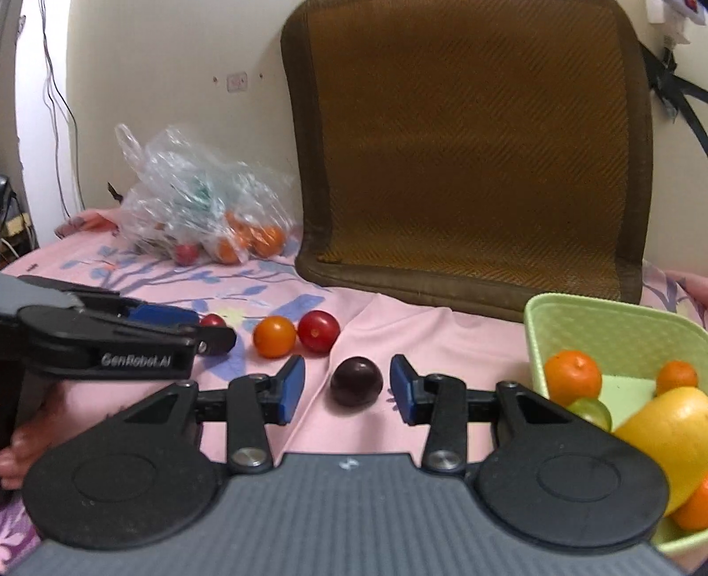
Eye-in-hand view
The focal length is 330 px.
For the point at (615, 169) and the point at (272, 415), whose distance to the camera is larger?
The point at (615, 169).
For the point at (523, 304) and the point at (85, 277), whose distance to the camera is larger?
The point at (85, 277).
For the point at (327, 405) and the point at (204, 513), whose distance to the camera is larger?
The point at (327, 405).
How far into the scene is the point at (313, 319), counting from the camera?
The depth is 0.220 meters.
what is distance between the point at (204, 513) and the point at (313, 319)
0.181 meters
